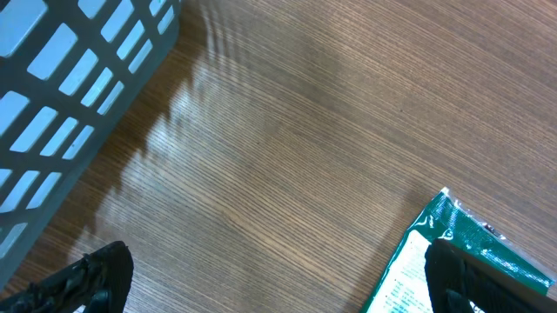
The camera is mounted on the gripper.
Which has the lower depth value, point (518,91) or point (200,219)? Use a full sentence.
The nearer to the camera, of point (518,91) and point (200,219), is point (200,219).
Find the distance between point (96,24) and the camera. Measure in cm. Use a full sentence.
The distance between the camera and point (96,24) comes out to 14 centimetres.
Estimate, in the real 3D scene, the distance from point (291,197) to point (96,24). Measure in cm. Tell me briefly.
distance from point (291,197) to point (96,24) is roughly 18 centimetres
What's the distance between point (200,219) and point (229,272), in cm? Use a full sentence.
A straight line from point (200,219) to point (229,272) would be 5 centimetres long.
